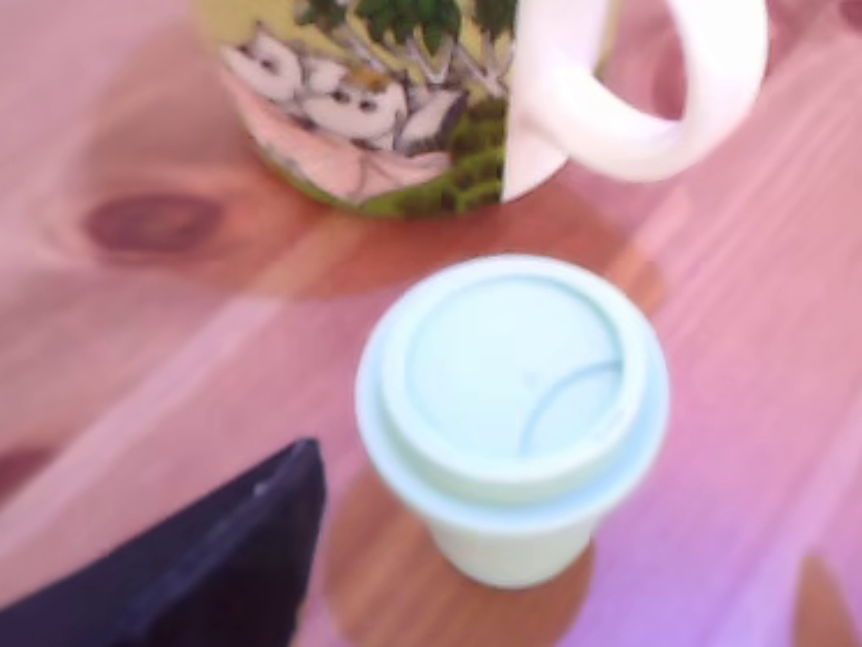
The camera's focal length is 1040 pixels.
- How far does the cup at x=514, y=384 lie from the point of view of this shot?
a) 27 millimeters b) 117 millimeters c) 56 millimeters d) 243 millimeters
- b
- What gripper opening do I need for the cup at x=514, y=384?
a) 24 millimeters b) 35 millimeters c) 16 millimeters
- b
